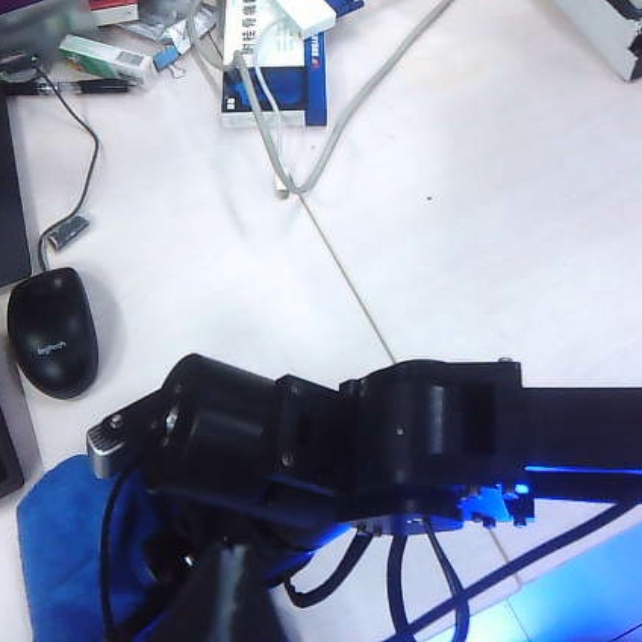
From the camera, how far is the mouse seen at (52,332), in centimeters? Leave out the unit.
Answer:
51.6
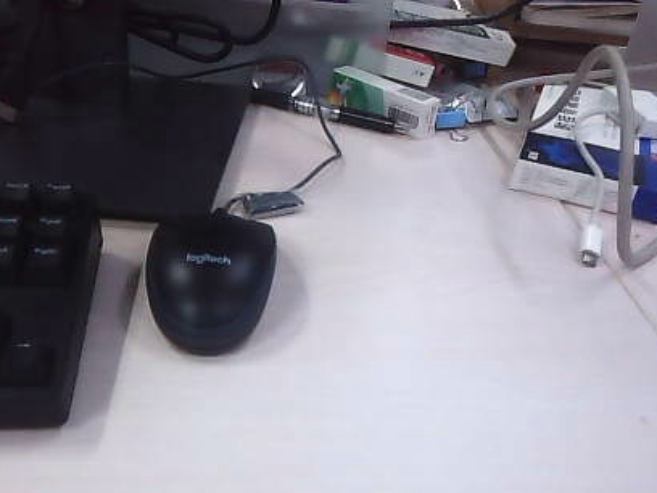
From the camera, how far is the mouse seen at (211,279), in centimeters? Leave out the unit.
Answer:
32.6
